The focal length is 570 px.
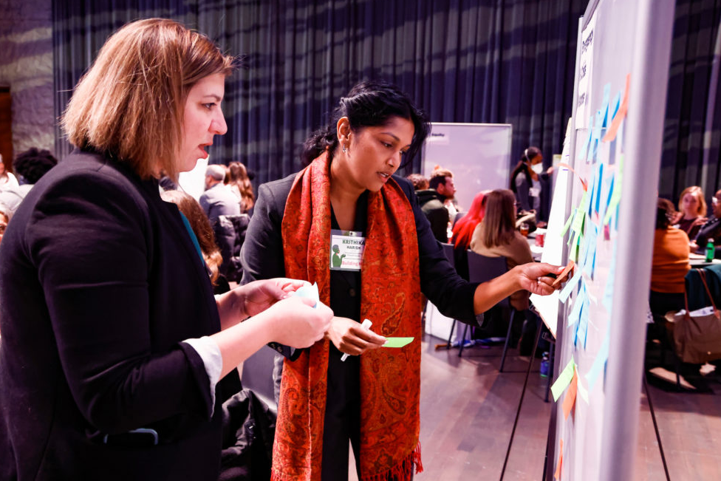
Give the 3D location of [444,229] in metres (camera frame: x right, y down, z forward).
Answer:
(0.71, -0.09, 4.76)

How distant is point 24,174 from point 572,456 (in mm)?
4176

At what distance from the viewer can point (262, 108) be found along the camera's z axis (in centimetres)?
941

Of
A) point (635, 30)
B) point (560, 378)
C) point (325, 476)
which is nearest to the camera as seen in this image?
point (635, 30)

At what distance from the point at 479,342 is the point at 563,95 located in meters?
4.23

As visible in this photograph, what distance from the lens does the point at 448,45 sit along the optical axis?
8.12m

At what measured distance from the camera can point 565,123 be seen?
7547mm

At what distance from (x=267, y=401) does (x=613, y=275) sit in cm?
163

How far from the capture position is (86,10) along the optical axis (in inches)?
390

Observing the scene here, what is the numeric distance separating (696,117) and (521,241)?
14.3 ft

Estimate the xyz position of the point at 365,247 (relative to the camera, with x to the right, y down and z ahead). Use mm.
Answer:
(13, 20, 1568)

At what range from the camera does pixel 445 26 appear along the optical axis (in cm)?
817

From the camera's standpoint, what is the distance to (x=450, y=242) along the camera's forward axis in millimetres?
5087

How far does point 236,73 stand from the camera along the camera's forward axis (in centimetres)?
906

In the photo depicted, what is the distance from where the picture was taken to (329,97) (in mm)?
8967

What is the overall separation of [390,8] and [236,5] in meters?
2.74

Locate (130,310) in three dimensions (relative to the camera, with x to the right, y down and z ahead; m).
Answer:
(-0.30, 0.09, 0.73)

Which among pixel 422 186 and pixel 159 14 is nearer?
pixel 422 186

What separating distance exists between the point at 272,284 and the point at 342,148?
1.88 feet

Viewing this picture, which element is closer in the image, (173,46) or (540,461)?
(173,46)

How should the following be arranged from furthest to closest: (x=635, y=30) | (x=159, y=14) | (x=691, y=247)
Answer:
(x=159, y=14) > (x=691, y=247) > (x=635, y=30)

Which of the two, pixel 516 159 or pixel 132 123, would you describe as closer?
pixel 132 123

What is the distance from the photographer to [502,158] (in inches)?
291
